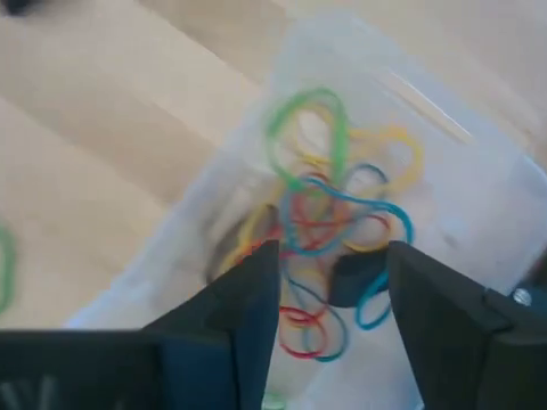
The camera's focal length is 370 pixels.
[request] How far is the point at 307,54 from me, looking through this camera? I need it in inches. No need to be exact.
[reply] 9
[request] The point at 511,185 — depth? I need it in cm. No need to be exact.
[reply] 23
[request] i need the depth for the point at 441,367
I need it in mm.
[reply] 72
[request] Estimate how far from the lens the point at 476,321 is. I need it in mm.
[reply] 60
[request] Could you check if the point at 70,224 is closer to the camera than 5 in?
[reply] no
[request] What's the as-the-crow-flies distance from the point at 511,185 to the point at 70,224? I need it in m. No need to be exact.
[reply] 0.28
